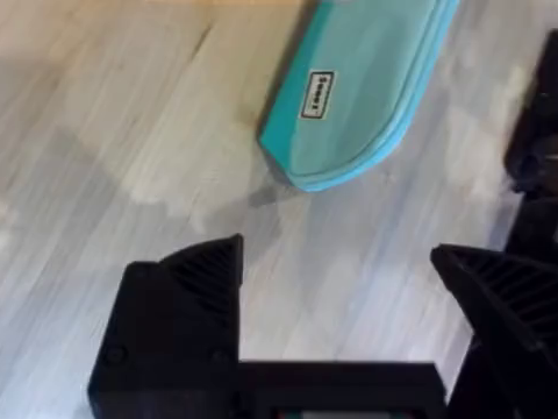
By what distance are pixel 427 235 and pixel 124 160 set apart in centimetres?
32.5

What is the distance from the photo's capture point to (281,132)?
284 millimetres

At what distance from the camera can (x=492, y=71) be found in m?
0.512

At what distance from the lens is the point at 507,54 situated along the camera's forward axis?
1.745ft

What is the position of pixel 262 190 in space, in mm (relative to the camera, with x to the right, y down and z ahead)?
(-13, -14, 310)

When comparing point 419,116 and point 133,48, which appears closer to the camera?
point 133,48

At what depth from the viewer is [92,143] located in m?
0.231

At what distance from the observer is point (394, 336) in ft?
1.411

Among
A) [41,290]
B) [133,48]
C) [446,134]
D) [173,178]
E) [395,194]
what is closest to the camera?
[41,290]

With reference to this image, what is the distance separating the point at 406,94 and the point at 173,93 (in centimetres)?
13.8

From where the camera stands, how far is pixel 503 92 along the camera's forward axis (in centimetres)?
53.5

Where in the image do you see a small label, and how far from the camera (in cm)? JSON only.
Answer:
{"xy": [317, 93], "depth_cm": 27.6}

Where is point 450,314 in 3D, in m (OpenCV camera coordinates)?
(0.192, 0.119, 0.494)

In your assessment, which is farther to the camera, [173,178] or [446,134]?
[446,134]

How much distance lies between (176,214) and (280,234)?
0.295ft

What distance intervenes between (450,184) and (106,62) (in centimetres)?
37.3

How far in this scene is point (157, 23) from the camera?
9.82 inches

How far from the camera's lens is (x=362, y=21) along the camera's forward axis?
0.275 meters
